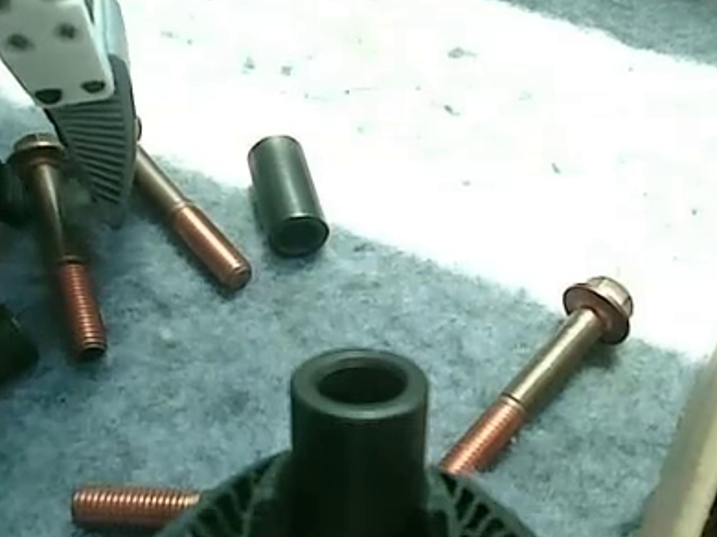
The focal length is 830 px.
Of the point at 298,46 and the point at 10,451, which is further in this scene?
the point at 298,46

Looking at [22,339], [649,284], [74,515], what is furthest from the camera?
[649,284]

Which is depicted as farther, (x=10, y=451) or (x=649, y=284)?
(x=649, y=284)

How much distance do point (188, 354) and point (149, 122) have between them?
0.094m

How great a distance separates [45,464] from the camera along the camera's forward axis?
0.201 m

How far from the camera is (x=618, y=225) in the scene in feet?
0.836

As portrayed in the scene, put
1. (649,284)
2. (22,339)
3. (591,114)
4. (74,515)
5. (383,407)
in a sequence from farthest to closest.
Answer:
1. (591,114)
2. (649,284)
3. (22,339)
4. (74,515)
5. (383,407)

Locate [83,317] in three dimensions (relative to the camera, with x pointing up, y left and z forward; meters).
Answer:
(-0.013, 0.072, 0.221)

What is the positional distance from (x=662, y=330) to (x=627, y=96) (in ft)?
0.334

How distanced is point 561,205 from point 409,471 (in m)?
0.166

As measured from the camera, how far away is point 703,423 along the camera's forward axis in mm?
167

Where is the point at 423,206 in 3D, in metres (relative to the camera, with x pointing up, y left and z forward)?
(0.019, -0.020, 0.258)

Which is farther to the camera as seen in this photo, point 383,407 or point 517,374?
point 517,374

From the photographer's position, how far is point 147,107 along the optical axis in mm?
284

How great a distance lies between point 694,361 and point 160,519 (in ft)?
0.477

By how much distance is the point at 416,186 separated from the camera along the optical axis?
0.264 m

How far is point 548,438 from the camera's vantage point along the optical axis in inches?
8.17

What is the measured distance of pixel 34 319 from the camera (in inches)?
8.99

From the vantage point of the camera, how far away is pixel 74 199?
0.840ft

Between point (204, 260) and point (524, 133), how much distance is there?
0.385 ft

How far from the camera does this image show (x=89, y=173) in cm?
22.9

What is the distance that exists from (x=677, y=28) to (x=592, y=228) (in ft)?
0.379

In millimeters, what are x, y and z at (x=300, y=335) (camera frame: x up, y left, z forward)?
(-18, 16, 227)
